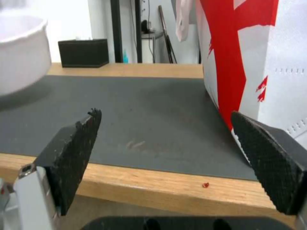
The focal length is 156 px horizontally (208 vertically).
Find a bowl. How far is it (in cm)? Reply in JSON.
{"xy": [22, 54], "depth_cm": 35.7}
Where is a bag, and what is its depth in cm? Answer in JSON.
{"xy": [256, 57], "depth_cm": 18.7}
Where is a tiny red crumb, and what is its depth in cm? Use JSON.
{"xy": [205, 184], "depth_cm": 20.4}
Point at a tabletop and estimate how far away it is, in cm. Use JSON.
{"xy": [153, 182], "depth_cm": 20.8}
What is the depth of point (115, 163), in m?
0.23
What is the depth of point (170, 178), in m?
0.21
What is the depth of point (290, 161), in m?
0.07
